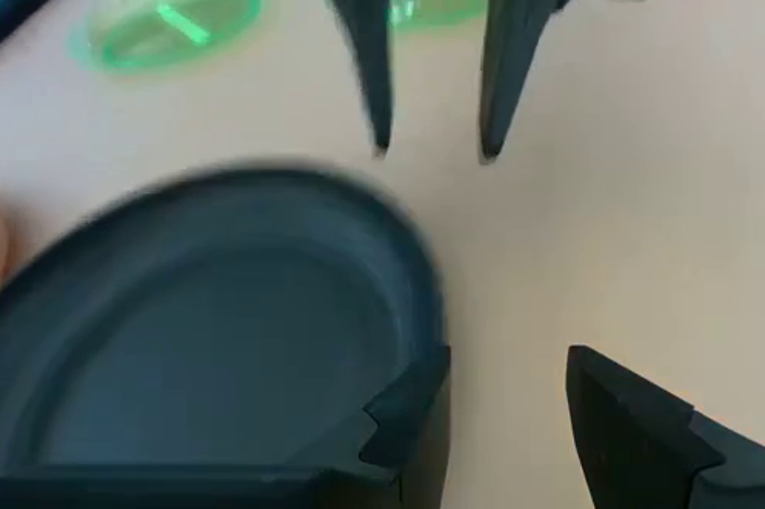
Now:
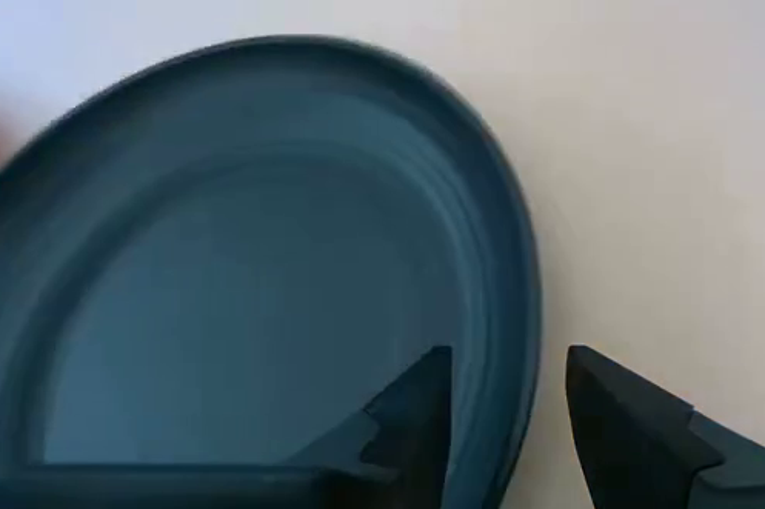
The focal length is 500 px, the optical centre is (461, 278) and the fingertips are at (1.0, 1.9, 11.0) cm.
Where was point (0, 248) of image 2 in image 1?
[34, 307]
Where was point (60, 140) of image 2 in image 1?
[91, 232]
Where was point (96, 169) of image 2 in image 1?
[119, 251]
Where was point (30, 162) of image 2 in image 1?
[63, 247]
